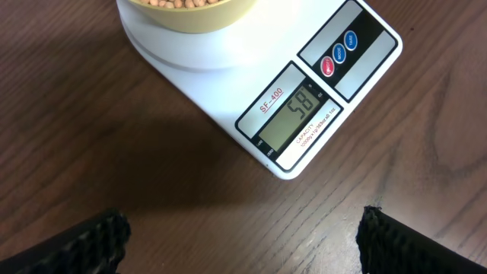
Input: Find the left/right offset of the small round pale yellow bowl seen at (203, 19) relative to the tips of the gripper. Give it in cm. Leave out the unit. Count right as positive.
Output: -2.4
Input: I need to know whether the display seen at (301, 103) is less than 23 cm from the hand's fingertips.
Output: Yep
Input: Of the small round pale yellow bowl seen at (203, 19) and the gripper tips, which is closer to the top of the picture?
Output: The small round pale yellow bowl seen at (203, 19)
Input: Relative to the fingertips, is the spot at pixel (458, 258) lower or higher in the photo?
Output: Lower
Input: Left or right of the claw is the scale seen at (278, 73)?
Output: right
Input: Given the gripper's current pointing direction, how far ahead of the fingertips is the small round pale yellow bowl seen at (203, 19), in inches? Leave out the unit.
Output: 3.5
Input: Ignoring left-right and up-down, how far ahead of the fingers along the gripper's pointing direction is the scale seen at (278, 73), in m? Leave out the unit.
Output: 0.119
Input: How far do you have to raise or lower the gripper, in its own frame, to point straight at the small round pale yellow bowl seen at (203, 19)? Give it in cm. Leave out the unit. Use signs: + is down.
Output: -7.0
